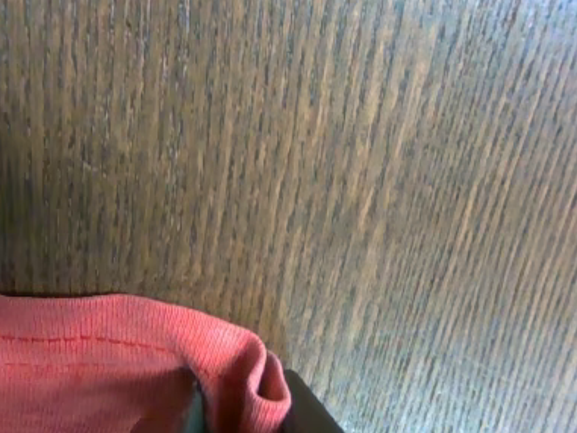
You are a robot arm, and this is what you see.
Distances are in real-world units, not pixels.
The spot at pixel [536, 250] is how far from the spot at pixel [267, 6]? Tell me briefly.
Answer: Close to 6.4 cm.
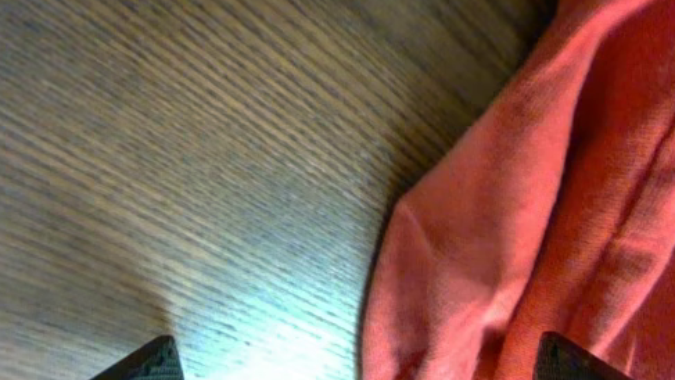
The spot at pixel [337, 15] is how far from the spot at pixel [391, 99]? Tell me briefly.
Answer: Close to 2.1 cm.
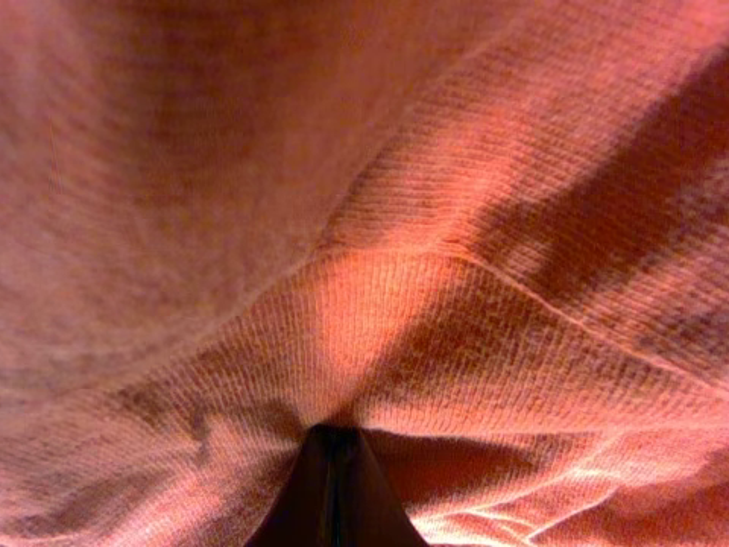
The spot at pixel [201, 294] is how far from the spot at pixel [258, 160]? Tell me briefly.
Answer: Close to 2.3 cm.
